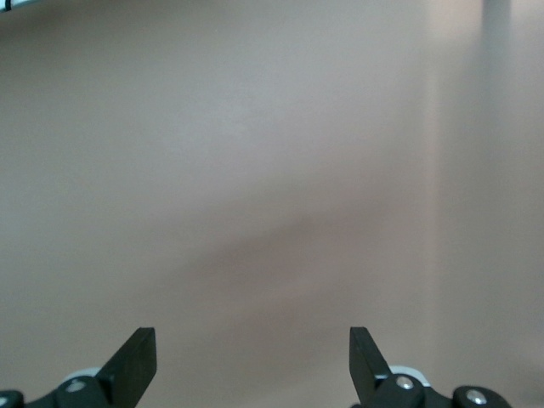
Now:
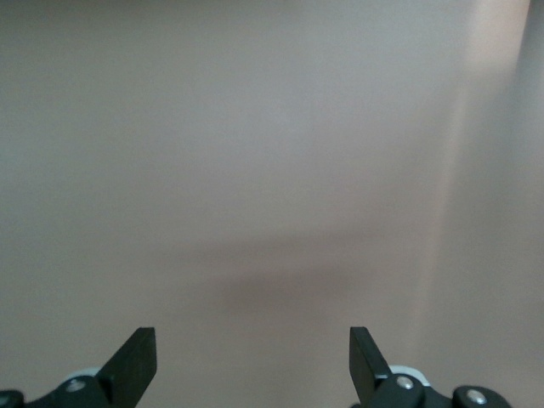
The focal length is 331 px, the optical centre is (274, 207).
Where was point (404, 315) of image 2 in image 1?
[416, 311]
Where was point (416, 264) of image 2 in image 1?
[419, 259]
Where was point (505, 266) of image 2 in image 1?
[505, 239]
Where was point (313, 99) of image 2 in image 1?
[276, 115]
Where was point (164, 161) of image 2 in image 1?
[133, 218]
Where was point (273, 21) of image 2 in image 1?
[213, 39]
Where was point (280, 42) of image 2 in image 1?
[227, 61]
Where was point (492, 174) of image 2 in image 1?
[477, 151]
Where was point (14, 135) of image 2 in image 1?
out of view
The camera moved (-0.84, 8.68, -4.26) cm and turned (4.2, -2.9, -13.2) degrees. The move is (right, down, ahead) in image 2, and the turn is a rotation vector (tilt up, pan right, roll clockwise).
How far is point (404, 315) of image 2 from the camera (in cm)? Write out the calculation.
In image 1: (416, 311)
Lens distortion: small
With the camera's turn undone = (416, 311) rotated by (-4.2, 2.9, 13.2) degrees = (409, 374)
Shift in y = 374 − 315 = 59 px
Pixels from centre = 374 − 207 = 167 px
Depth = (focal length × move down − pixels from centre × move ahead) / shift = (331 × 8.68 − 167 × (-4.26)) / 59 = (2873.08 − (-711.42)) / 59 = 3584.5 / 59 = 60.8 cm
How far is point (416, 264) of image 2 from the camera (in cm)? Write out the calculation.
In image 1: (419, 259)
Lens distortion: small
With the camera's turn undone = (419, 259) rotated by (-4.2, 2.9, 13.2) degrees = (423, 321)
Shift in y = 321 − 264 = 57 px
Pixels from centre = 321 − 207 = 114 px
Depth = (focal length × move down − pixels from centre × move ahead) / shift = (331 × 8.68 − 114 × (-4.26)) / 57 = (2873.08 − (-485.64)) / 57 = 3358.72 / 57 = 58.9 cm
